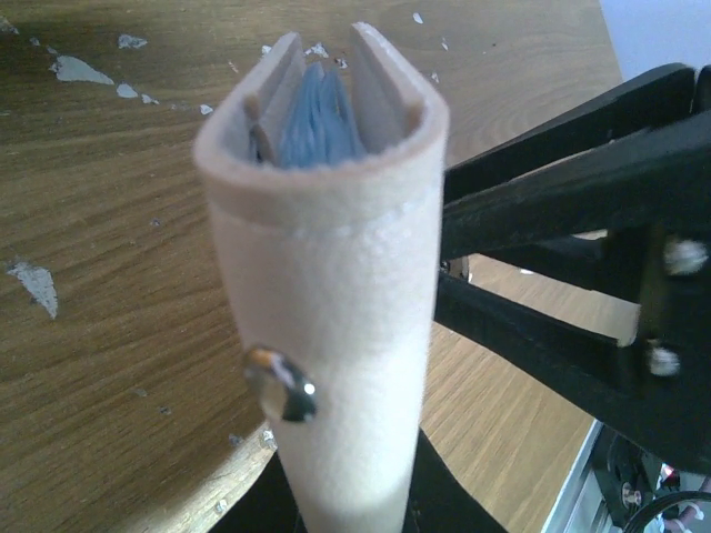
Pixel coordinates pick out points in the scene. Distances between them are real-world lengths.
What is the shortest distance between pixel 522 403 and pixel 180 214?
0.20m

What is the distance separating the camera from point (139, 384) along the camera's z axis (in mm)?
115

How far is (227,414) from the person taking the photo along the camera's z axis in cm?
12.9

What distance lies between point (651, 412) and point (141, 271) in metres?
0.12

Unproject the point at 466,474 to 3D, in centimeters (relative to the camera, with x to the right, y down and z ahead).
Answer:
(5.1, 9.2, 19.5)

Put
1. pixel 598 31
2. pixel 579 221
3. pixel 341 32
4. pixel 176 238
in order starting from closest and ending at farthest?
pixel 579 221, pixel 176 238, pixel 341 32, pixel 598 31

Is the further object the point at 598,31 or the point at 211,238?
the point at 598,31

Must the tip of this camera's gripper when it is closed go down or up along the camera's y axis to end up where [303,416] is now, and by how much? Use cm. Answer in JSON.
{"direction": "up", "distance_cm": 1.8}

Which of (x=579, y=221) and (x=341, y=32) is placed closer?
(x=579, y=221)

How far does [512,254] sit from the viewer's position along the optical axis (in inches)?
5.65

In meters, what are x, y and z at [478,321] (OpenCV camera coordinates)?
(0.029, 0.012, 0.100)

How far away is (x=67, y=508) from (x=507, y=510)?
0.19 meters

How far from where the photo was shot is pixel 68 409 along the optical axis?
10.4 cm

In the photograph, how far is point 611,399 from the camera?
0.09 meters

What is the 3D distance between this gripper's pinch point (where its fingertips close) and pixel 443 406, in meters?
0.11

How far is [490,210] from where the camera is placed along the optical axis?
0.09 metres

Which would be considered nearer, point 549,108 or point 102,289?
point 102,289

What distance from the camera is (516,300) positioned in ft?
0.81

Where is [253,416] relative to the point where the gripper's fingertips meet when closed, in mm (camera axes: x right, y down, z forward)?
(-32, 11, 39)

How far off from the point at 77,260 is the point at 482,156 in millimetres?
115

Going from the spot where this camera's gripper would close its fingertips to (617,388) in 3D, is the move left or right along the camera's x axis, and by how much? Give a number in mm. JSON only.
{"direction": "right", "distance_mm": 51}

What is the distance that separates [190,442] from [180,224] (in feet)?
0.20

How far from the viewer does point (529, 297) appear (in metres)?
0.26

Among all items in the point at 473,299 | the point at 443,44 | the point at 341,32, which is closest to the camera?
the point at 473,299

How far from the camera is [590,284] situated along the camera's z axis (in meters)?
0.14

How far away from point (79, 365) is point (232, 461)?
0.05 metres

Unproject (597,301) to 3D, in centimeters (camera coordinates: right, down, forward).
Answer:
(18.2, 2.3, 32.4)
